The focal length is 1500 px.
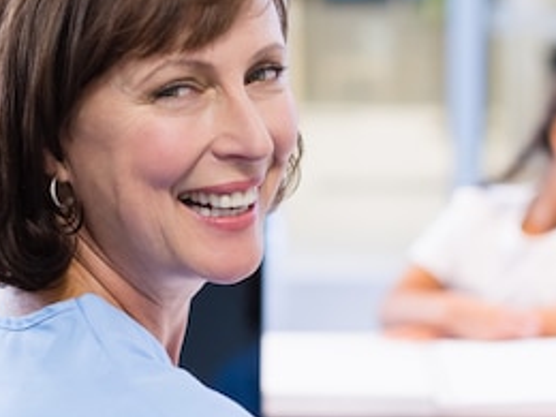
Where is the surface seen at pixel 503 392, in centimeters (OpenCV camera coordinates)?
(29, 23, 190)

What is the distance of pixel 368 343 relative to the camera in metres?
2.28

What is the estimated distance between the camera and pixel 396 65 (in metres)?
7.49

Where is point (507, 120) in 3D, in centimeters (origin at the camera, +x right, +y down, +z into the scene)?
(107, -41, 693)

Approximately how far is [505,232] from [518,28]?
4.09m

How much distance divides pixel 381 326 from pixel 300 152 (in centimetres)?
149

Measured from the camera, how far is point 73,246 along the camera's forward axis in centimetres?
106

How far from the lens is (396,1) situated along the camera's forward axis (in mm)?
7272

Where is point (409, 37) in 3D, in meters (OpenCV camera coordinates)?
(0.64, -0.84, 7.32)

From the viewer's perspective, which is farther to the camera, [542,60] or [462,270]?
[542,60]

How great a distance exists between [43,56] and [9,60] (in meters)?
0.03

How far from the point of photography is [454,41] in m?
6.58

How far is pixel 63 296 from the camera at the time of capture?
3.50ft

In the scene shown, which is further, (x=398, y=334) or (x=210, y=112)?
(x=398, y=334)

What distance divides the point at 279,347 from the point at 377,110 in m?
5.51

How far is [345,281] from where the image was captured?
22.7 ft

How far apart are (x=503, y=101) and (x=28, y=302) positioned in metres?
5.91

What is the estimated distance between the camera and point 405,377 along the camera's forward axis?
6.64ft

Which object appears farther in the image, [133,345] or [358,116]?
[358,116]

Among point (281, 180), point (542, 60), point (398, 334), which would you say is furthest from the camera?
point (542, 60)

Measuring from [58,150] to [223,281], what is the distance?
0.15m

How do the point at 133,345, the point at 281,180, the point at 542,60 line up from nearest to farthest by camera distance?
1. the point at 133,345
2. the point at 281,180
3. the point at 542,60

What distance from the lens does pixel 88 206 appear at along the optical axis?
105 cm
